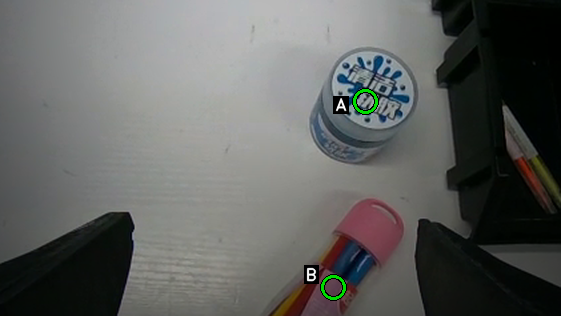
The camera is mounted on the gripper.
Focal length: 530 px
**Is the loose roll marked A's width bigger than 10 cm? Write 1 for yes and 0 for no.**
0

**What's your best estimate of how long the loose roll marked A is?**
roughly 9.1 cm

